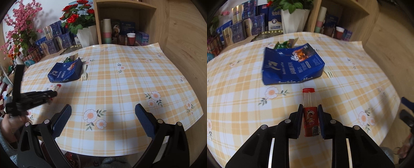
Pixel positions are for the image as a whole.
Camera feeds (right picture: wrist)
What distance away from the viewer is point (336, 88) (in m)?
0.197

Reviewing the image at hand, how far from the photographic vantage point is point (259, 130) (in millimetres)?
58

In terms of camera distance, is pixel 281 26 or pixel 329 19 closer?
pixel 281 26

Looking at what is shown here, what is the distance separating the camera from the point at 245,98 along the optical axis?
0.133 meters

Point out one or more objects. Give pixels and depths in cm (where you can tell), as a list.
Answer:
- red lighter (310, 116): 11.0 cm
- checked tablecloth (239, 103)
- crumpled blue coffee bag (289, 64): 19.4 cm
- pale plastic fork (329, 73): 22.4 cm
- green wrapper (280, 45): 23.4 cm

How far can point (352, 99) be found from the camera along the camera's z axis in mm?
185

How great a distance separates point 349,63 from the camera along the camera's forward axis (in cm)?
29.1

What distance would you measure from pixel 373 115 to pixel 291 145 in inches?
8.72

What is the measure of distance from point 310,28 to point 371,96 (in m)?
0.448

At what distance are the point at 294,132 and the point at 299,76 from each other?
124 millimetres

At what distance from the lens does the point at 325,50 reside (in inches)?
12.35

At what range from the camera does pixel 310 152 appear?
0.101 meters

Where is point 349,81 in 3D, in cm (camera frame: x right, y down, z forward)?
(12.1, -1.3, 22.3)

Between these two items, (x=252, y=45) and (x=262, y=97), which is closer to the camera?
(x=262, y=97)

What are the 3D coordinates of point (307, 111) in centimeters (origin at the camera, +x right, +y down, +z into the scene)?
(-0.3, 3.7, 11.3)

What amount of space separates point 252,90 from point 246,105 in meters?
0.038

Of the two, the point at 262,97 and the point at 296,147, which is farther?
the point at 262,97

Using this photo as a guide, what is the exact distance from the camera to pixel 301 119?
0.309 feet
